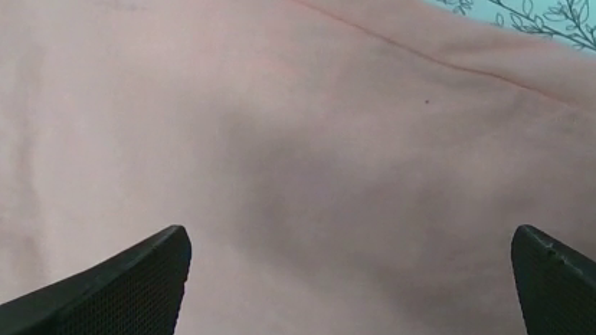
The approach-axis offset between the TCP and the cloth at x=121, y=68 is 7 centimeters.
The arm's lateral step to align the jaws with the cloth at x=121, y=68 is 8 centimeters to the left.
